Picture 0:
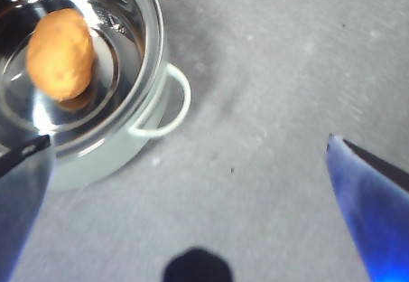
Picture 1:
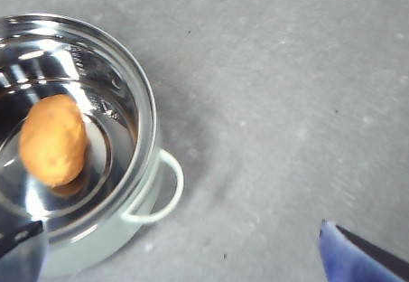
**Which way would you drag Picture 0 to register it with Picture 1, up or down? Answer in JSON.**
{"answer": "down"}

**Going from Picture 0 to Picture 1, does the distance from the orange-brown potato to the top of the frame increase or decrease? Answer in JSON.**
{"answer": "increase"}

